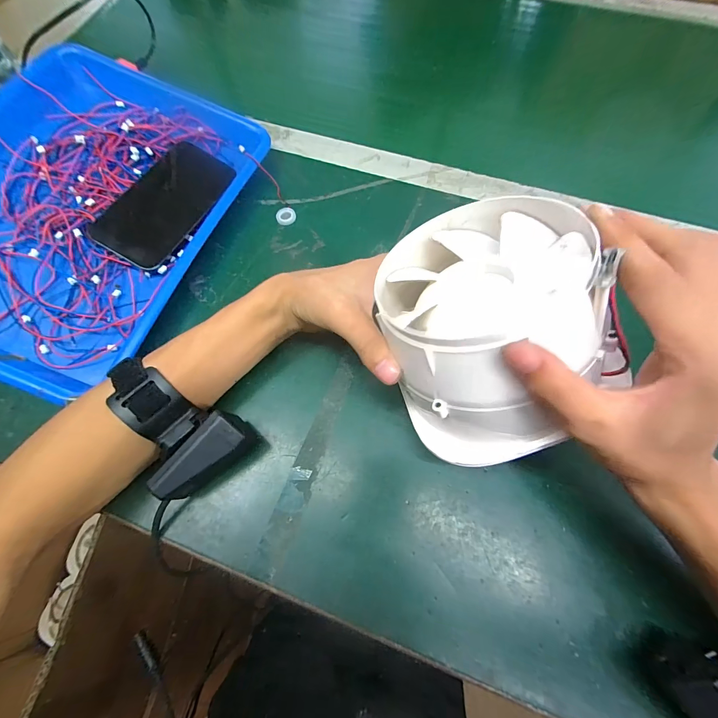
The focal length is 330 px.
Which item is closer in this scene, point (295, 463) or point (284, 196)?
point (295, 463)

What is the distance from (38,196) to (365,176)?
32.2 cm

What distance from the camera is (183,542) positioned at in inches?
9.58

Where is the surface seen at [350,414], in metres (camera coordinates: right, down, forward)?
(-0.007, 0.047, 0.276)

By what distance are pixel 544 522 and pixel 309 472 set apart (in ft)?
0.59

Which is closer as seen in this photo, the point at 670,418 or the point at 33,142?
the point at 670,418

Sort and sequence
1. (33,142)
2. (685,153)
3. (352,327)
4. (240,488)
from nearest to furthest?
(352,327)
(240,488)
(33,142)
(685,153)

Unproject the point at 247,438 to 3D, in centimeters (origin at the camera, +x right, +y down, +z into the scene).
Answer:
(-9.1, 6.6, 27.1)

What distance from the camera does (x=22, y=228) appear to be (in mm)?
303

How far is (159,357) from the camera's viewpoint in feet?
0.74

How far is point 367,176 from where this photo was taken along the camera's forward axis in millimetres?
373

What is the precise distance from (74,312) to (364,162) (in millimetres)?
328

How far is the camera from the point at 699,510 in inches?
6.57

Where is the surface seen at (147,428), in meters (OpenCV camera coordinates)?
(-0.139, 0.046, 0.216)

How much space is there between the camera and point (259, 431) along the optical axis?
0.27 meters

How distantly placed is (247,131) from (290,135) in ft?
0.19

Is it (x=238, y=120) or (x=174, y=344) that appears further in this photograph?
(x=238, y=120)

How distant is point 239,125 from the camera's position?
0.36m

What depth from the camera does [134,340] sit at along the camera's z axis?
0.28 metres

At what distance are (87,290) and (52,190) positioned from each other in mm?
111

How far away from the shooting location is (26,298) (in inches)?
11.50

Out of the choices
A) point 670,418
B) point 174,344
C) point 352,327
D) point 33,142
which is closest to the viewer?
point 670,418

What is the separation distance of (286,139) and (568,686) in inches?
21.60
